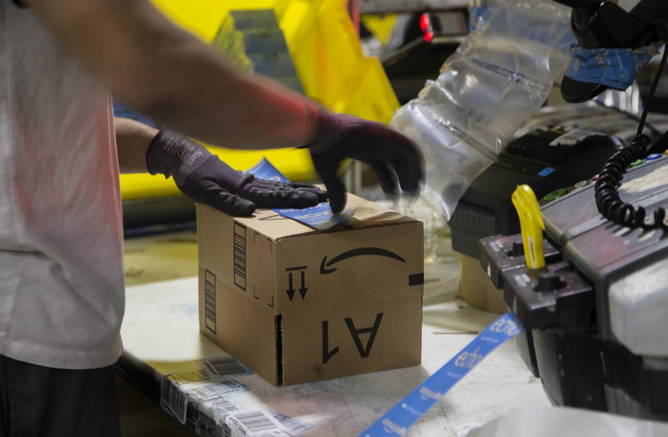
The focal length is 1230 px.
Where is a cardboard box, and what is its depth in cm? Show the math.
Pixel: (313, 291)
Edge pixels: (199, 283), (421, 301)
Size in pixels = sqrt((421 - 199)**2 + (301 - 283)**2) = 223 px
Actual size ~ 27.5 cm
Depth = focal length * actual size / size in pixels = 1230 * 27.5 / 223 = 151.7 cm
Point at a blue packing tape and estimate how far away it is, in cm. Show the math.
Pixel: (300, 214)
Edge pixels: (251, 167), (333, 226)
Size in pixels = sqrt((333 - 251)**2 + (226 - 167)**2) = 101 px
Actual size ~ 12.7 cm
Depth = focal length * actual size / size in pixels = 1230 * 12.7 / 101 = 154.7 cm
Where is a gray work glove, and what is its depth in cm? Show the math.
Pixel: (221, 178)
Edge pixels: (147, 153), (323, 201)
Size in pixels = sqrt((323 - 147)**2 + (201 - 153)**2) = 182 px
Actual size ~ 23.8 cm
Depth = focal length * actual size / size in pixels = 1230 * 23.8 / 182 = 160.8 cm
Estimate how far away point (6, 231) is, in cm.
126.8
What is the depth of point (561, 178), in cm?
167.7
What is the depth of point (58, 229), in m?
1.295
